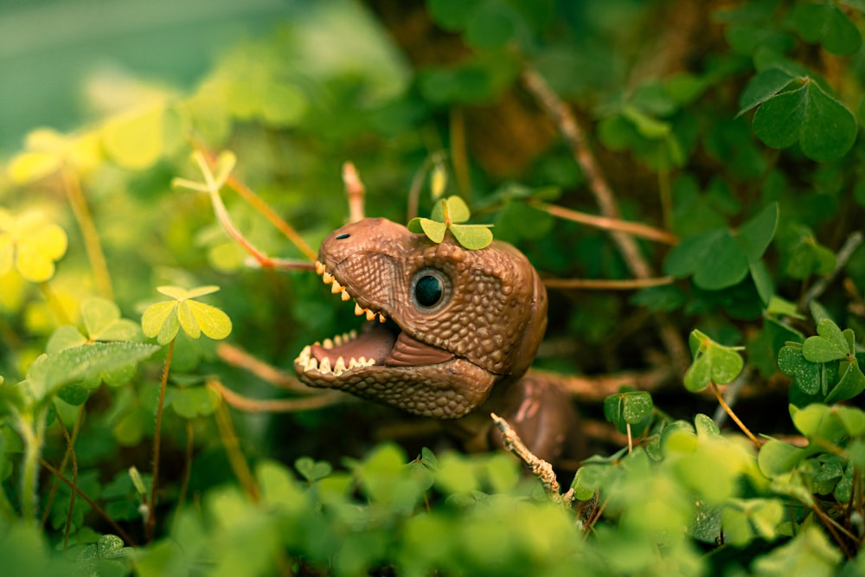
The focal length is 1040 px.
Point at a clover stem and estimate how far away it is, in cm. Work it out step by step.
Pixel: (156, 444)
Edge pixels: (149, 541), (173, 338)
Size in the image = sqrt((173 - 149)^2 + (541 - 338)^2) = 204 px
Real size ≈ 3.0 cm
Distance = focal length * real size / size in the image = 1040 * 3.0 / 204 = 15.3 cm
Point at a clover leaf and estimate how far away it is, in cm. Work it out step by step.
Pixel: (798, 115)
Edge pixels: (746, 86), (852, 144)
Size in the image = sqrt((852 - 746)^2 + (144 - 86)^2) = 121 px
Real size ≈ 1.8 cm
Distance = focal length * real size / size in the image = 1040 * 1.8 / 121 = 15.5 cm
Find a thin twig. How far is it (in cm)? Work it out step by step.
Pixel: (603, 198)
Edge pixels: (530, 68), (686, 364)
Size in the image = sqrt((686 - 530)^2 + (364 - 68)^2) = 335 px
Real size ≈ 6.4 cm
Distance = focal length * real size / size in the image = 1040 * 6.4 / 335 = 19.9 cm
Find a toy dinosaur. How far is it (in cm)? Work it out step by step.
Pixel: (442, 335)
Edge pixels: (320, 254), (577, 436)
Size in the image = sqrt((577 - 320)^2 + (436 - 254)^2) = 315 px
Real size ≈ 4.5 cm
Distance = focal length * real size / size in the image = 1040 * 4.5 / 315 = 14.9 cm
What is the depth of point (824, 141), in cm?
15.7
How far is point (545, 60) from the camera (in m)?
0.24
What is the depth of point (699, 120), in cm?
19.2
